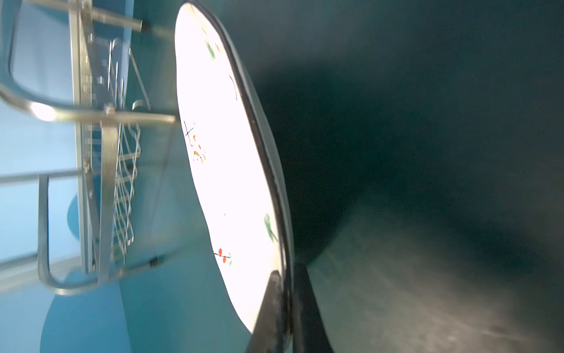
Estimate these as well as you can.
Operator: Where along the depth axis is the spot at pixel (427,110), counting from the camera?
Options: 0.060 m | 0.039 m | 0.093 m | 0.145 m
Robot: 0.093 m
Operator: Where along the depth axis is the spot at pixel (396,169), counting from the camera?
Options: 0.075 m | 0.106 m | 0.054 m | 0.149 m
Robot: 0.106 m
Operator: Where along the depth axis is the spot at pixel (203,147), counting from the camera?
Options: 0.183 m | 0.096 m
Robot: 0.183 m
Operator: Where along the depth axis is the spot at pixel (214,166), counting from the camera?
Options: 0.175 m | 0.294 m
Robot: 0.175 m
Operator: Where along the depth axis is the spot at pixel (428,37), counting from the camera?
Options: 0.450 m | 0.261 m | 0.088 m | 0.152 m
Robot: 0.088 m
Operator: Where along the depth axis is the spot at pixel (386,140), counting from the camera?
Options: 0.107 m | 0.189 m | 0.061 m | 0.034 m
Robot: 0.107 m
